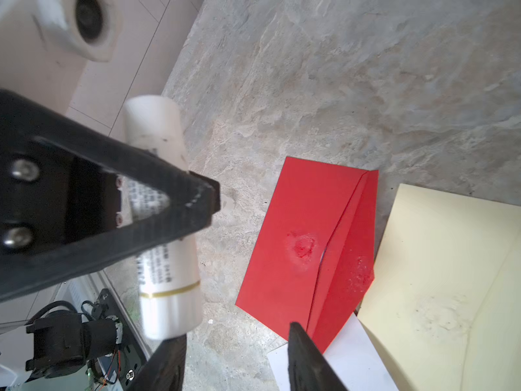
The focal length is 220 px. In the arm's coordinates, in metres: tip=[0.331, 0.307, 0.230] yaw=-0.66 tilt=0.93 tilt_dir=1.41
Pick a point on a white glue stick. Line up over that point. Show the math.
White glue stick: pixel (167, 270)
Going straight down, the gripper lands at: (324, 303)
Gap right in the picture ≈ -0.009 m
Gap up in the picture ≈ 0.025 m
Picture right, in the arm's axes = (cos(yaw), sin(yaw)) = (cos(-0.66), sin(-0.66)) = (0.790, -0.613)
Picture up, in the arm's axes = (-sin(yaw), cos(yaw)) = (0.613, 0.790)
Move = gap right × picture right + gap up × picture up = -0.009 × (0.790, -0.613) + 0.025 × (0.613, 0.790) = (0.008, 0.025) m
Goal = tip + move = (0.331, 0.307) + (0.008, 0.025) = (0.339, 0.332) m
Distance to move = √(0.008² + 0.025²) = 0.026 m
Lined up already (within 0.02 m)? 0.026 ≥ 0.02, so no
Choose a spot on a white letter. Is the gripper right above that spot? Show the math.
White letter: pixel (346, 355)
Going straight down, the gripper lands at: (324, 303)
Gap right in the picture ≈ 0.017 m
Gap up in the picture ≈ -0.050 m
Picture right, in the arm's axes = (cos(yaw), sin(yaw)) = (cos(-0.66), sin(-0.66)) = (0.790, -0.613)
Picture up, in the arm's axes = (-sin(yaw), cos(yaw)) = (0.613, 0.790)
Move = gap right × picture right + gap up × picture up = 0.017 × (0.790, -0.613) + (-0.050) × (0.613, 0.790) = (-0.017, -0.050) m
Goal = tip + move = (0.331, 0.307) + (-0.017, -0.050) = (0.314, 0.257) m
Distance to move = √((-0.017)² + (-0.050)²) = 0.053 m
Lined up (within 0.02 m)? 0.053 ≥ 0.02, so no
